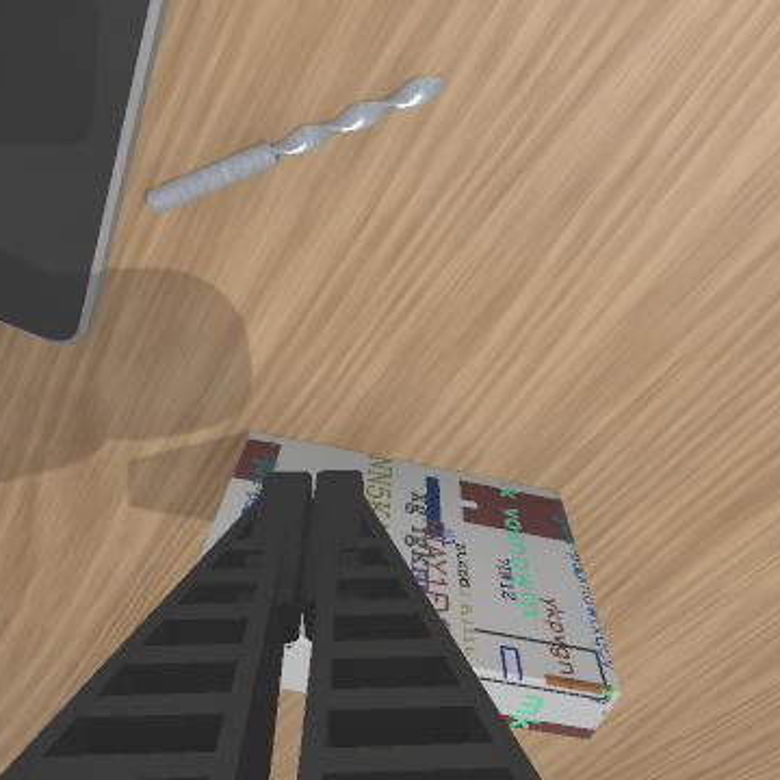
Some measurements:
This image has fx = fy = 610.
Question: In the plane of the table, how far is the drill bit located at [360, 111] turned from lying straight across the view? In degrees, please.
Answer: 21°

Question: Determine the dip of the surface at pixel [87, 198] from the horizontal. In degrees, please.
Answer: 0°

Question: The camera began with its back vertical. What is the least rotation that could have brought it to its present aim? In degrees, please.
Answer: 59°

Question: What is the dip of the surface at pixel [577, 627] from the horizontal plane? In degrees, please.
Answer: 90°

